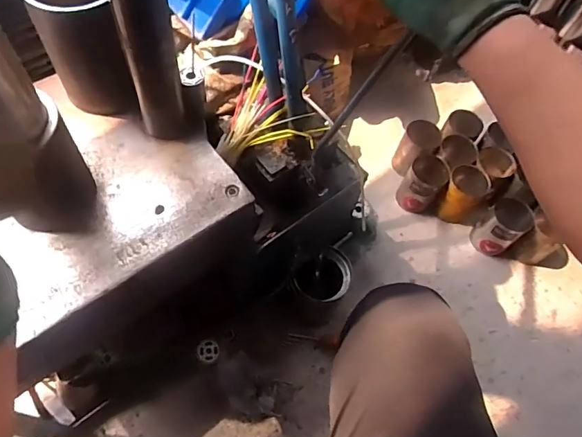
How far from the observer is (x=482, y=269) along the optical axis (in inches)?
43.26

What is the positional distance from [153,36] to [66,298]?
13.03 inches

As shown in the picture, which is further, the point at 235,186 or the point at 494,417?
the point at 494,417

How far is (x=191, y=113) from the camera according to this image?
0.675 meters

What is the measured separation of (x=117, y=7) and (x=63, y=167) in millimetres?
198

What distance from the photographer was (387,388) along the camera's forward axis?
0.499 metres

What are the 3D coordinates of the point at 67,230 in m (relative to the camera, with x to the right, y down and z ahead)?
(-0.292, 0.016, 0.589)

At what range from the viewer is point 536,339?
3.357 feet

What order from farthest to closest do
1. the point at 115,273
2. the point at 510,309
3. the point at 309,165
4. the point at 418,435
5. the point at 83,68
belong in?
the point at 510,309, the point at 309,165, the point at 83,68, the point at 115,273, the point at 418,435

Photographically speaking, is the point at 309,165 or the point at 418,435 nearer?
the point at 418,435

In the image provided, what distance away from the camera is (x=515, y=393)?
982mm

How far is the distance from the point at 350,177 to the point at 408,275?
1.132ft

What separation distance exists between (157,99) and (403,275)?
729mm

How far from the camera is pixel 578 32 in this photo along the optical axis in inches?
52.95

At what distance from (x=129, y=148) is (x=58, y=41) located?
0.543ft

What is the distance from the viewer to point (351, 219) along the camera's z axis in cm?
108.3

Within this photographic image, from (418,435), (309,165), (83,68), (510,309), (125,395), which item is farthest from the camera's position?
(510,309)

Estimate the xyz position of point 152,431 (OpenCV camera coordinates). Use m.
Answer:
(-0.267, 0.409, 0.879)

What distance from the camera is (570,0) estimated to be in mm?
1328

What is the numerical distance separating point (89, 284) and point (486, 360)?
84.8 cm

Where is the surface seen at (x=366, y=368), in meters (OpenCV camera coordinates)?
(0.084, 0.168, 0.517)

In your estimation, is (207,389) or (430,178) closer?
(207,389)

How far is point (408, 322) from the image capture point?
50.4 centimetres
